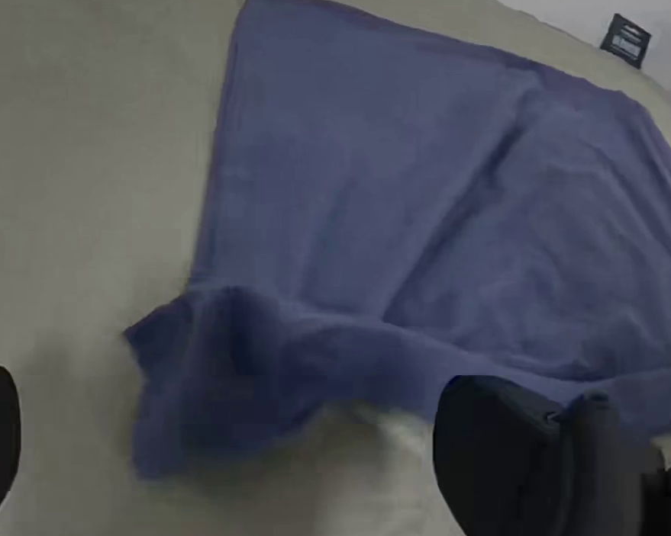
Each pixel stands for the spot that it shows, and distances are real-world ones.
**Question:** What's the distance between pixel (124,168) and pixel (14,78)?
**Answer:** Somewhere around 12.2 cm.

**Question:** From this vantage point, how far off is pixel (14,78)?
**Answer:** About 21.2 cm.

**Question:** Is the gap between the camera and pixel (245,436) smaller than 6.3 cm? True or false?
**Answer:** false

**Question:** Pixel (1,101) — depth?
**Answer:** Close to 19.8 cm.

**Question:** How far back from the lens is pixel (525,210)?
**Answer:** The depth is 29.8 cm.

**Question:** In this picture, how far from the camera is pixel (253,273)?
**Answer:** Somewhere near 19.8 cm.

